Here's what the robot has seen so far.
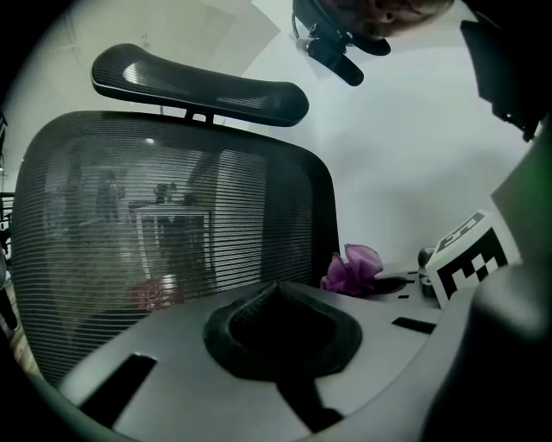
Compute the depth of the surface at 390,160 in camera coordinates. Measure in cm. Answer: about 26.2 centimetres
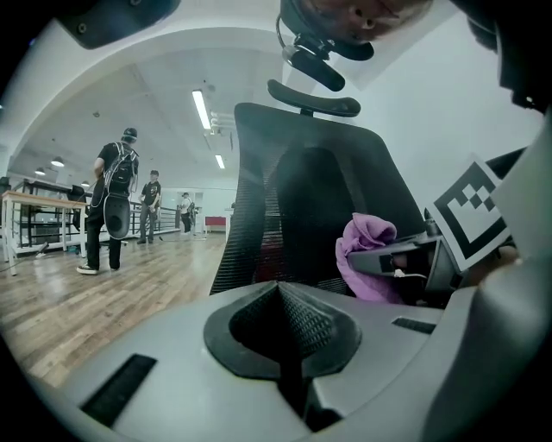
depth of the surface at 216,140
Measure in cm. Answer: about 321.4 centimetres
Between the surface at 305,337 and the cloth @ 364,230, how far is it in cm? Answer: about 13.7 centimetres
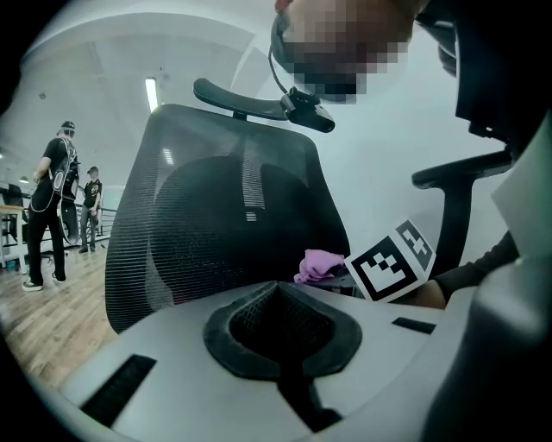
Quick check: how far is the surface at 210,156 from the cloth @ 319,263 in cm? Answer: about 28.9 centimetres
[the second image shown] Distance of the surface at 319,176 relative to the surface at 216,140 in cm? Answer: about 416.0 centimetres
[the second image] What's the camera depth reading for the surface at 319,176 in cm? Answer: about 23.0 centimetres
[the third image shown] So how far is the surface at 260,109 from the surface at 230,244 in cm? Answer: about 42.5 centimetres
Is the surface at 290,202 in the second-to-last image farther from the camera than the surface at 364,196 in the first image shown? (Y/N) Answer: N
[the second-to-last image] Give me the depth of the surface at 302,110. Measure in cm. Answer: about 34.8 centimetres
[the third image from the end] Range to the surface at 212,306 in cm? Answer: about 6.4 centimetres
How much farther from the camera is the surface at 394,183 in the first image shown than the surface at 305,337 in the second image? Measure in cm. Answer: 19.0 centimetres
